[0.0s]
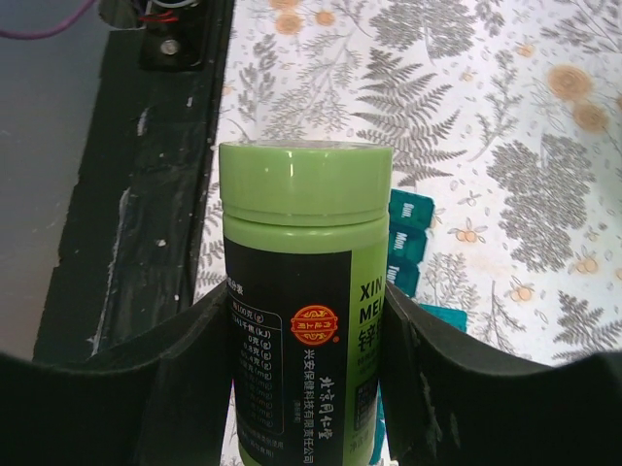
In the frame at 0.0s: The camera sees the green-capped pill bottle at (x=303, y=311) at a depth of ten centimetres.
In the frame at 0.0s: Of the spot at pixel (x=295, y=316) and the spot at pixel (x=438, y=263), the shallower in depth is the spot at pixel (x=295, y=316).
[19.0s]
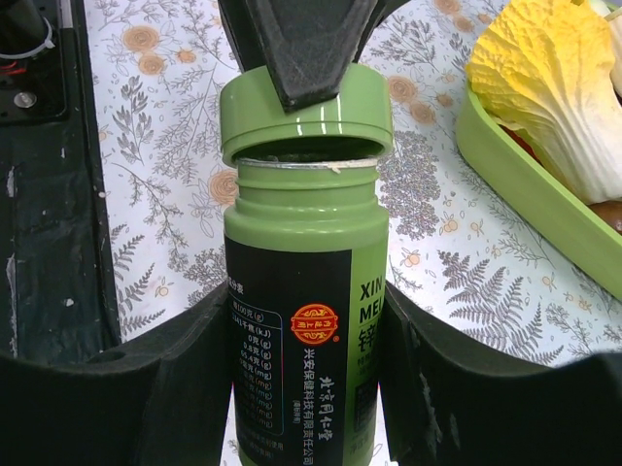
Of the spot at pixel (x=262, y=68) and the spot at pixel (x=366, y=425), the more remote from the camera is the spot at pixel (x=366, y=425).
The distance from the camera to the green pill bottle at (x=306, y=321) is ten centimetres.
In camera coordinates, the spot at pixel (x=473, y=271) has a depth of thirty-seven centimetres.
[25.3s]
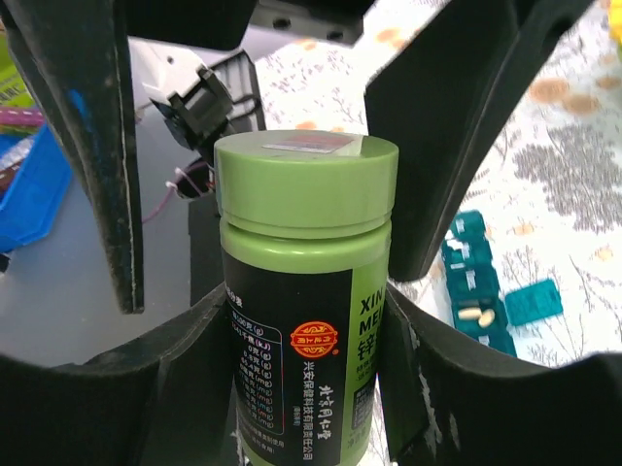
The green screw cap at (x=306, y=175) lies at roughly eight centimetres from the camera.
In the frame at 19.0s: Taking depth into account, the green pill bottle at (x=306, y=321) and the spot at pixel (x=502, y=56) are thirty-two centimetres apart.
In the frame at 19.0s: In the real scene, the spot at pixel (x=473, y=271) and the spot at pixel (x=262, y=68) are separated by thirty-four centimetres, point to point.
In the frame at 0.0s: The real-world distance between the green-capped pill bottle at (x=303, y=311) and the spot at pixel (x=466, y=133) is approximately thirty-one centimetres.
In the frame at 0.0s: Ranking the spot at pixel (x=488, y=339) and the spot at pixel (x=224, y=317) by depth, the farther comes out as the spot at pixel (x=488, y=339).
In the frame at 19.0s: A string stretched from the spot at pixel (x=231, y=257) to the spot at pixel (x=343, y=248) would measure three centimetres.
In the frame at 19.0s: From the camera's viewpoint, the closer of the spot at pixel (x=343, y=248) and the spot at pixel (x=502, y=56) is the spot at pixel (x=343, y=248).
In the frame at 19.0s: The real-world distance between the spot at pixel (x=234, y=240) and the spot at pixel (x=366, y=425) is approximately seven centimetres.
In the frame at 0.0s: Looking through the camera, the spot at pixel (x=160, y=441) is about seven centimetres away.
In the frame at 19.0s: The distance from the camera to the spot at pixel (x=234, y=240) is ten centimetres.
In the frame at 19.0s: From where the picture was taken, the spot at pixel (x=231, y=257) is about eleven centimetres away.
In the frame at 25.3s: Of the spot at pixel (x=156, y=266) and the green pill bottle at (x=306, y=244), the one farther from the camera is the spot at pixel (x=156, y=266).
